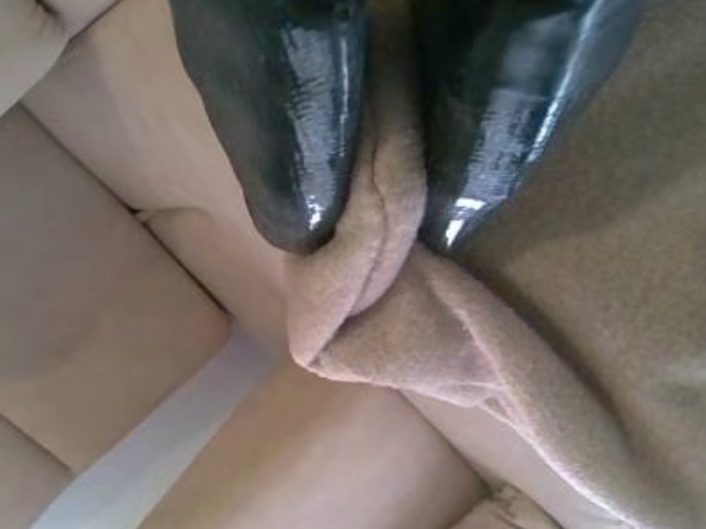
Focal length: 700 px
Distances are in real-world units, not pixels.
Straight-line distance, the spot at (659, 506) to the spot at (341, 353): 7 centimeters.
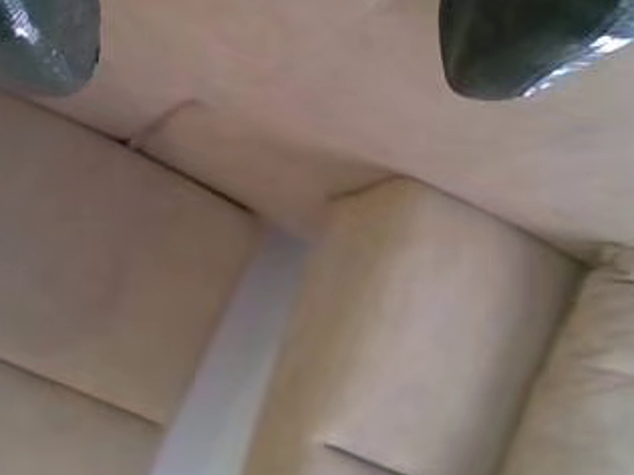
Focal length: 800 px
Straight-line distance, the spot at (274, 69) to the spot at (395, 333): 39 centimeters.
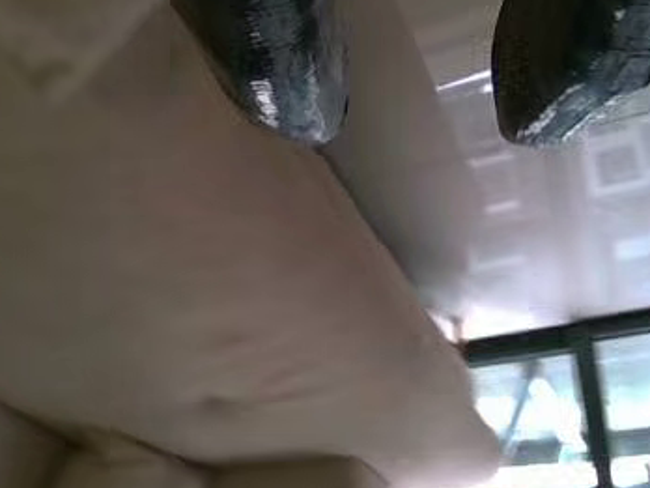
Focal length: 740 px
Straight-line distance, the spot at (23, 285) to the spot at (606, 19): 86 centimeters.
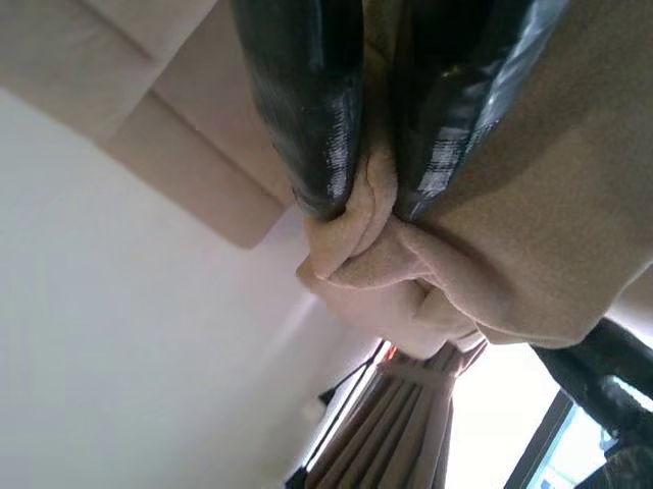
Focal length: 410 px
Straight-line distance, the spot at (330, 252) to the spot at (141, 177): 105 centimeters.
